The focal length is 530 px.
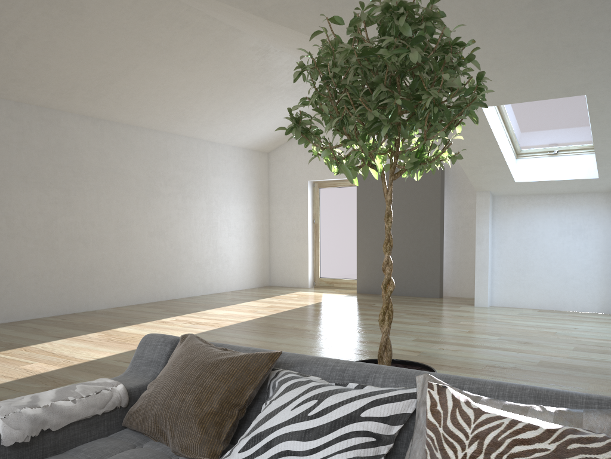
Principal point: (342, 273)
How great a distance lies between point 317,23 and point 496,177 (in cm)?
347

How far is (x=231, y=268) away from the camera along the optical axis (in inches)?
401

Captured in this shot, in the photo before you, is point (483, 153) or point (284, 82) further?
point (284, 82)

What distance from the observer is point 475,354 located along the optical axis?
4.85 metres

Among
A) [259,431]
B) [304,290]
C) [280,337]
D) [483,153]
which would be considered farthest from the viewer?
[304,290]

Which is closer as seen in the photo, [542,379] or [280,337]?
[542,379]

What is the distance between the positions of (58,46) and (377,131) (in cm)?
567

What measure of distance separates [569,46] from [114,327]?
18.6 ft

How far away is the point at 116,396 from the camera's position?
190 cm

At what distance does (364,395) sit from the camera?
1.52m

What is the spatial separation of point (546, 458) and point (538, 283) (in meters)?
7.05

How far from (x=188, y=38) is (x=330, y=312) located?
13.0ft

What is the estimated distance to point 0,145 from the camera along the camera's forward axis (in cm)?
652

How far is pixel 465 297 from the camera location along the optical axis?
29.7ft

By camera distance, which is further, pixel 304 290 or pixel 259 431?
pixel 304 290

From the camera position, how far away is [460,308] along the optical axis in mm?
7844

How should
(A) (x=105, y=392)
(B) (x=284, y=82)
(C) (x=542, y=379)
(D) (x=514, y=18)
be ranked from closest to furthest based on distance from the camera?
(A) (x=105, y=392) < (C) (x=542, y=379) < (D) (x=514, y=18) < (B) (x=284, y=82)

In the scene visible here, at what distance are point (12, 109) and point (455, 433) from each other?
7.38 meters

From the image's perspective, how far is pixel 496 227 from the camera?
7.93 m

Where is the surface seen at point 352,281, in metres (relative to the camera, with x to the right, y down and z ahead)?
(0.21, 0.15, 10.43)

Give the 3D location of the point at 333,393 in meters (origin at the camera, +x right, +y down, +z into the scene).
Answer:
(-0.03, 0.35, 1.54)

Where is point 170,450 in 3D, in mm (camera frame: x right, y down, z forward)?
(-561, 580, 1735)

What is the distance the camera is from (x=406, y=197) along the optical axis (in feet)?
30.2
